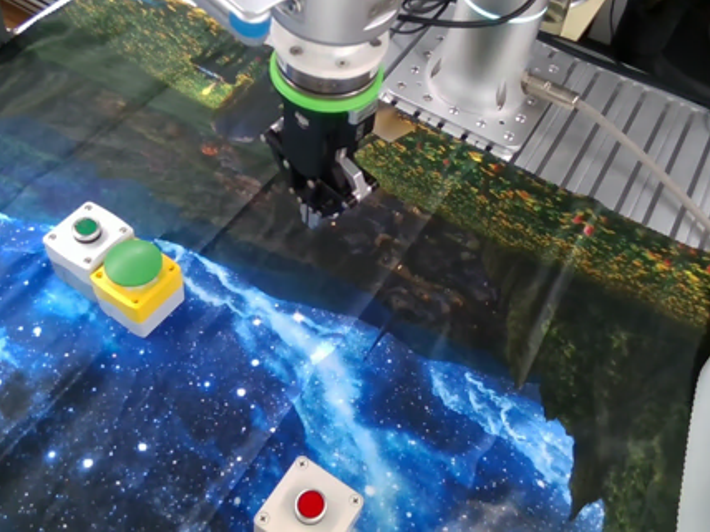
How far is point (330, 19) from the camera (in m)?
0.502
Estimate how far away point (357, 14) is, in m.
0.502
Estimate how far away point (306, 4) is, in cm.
49.6
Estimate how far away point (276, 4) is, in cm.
51.6
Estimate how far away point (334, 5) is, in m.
0.493
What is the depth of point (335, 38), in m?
0.515
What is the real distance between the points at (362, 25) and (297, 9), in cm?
4.5
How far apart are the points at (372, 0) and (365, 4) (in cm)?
0.5
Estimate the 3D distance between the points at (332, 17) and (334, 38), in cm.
1.8
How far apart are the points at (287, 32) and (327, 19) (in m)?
0.037
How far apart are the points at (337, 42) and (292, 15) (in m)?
0.035
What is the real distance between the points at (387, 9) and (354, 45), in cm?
3.3
